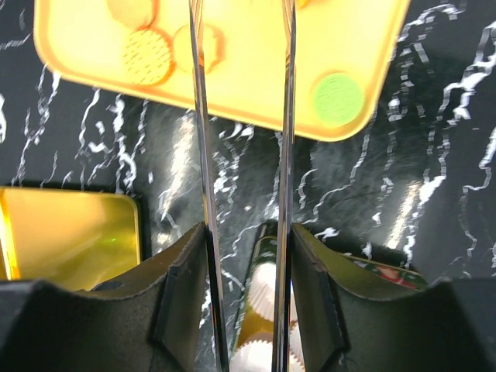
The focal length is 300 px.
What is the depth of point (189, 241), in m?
0.115
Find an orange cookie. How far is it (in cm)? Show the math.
Location: (135, 15)
Edge pixels: (111, 14), (155, 14)
Size in pixels = 155 − 111 = 44 px
True size ≈ 3.7 cm
Distance = focal length × true size / size in pixels = 300 × 3.7 / 44 = 25.2 cm
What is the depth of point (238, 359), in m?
0.304
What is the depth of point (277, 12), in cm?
25.3
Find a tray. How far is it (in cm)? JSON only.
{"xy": [85, 42], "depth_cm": 27.7}
